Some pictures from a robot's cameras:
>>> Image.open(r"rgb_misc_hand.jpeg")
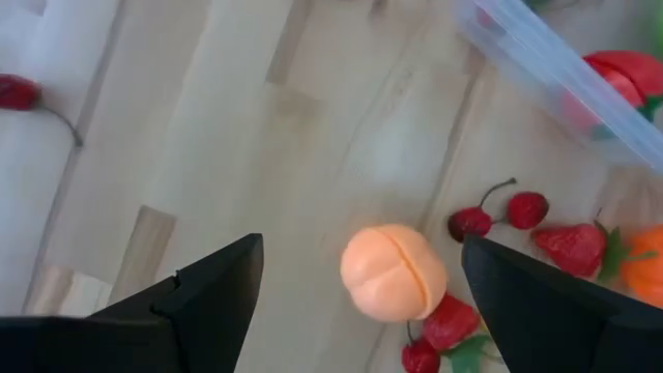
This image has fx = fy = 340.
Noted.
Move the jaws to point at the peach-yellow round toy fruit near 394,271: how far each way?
19 millimetres to the right; 38 millimetres down.

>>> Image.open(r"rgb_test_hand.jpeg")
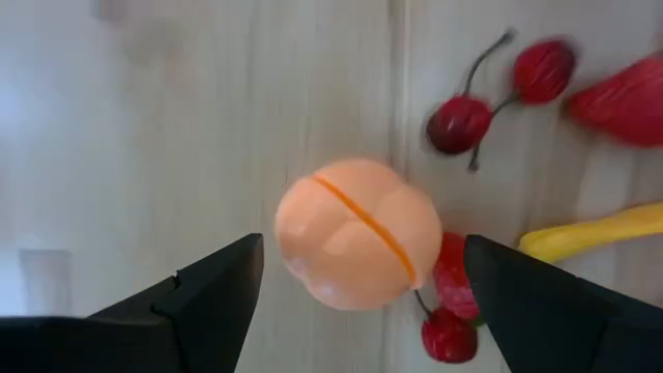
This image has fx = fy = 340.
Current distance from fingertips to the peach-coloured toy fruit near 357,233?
12 millimetres.

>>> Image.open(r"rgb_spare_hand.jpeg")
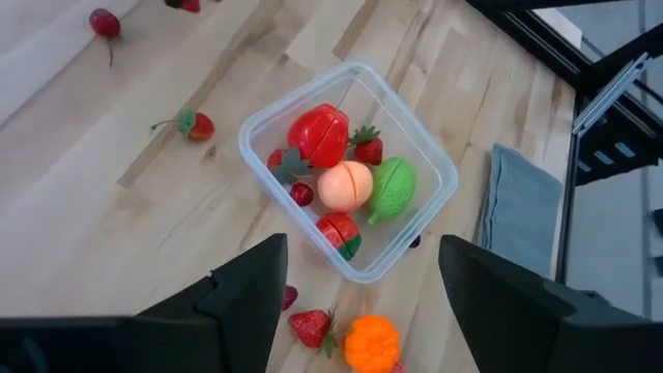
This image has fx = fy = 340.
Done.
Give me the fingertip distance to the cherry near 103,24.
340 millimetres.

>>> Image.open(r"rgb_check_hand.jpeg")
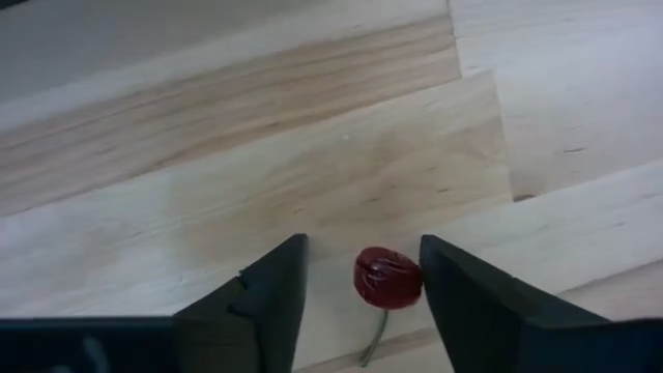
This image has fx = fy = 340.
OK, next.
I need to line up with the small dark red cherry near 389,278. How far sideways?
6 millimetres to the right.

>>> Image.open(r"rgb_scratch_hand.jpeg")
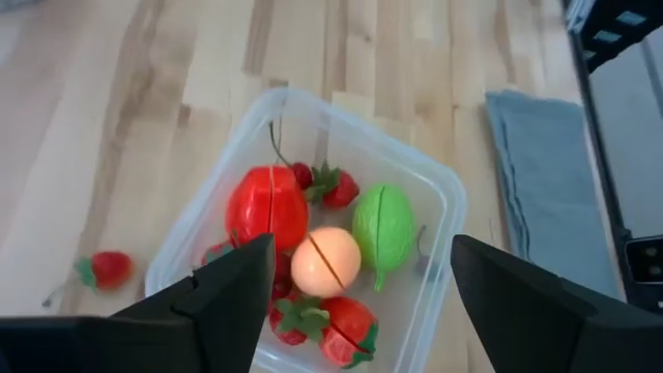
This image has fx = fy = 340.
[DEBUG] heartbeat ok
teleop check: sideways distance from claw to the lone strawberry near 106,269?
162 millimetres to the left.

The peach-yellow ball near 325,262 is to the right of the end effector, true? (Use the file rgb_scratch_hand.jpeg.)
Nope.

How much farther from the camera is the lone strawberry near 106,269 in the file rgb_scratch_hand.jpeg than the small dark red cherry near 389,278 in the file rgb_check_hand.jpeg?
125 millimetres.

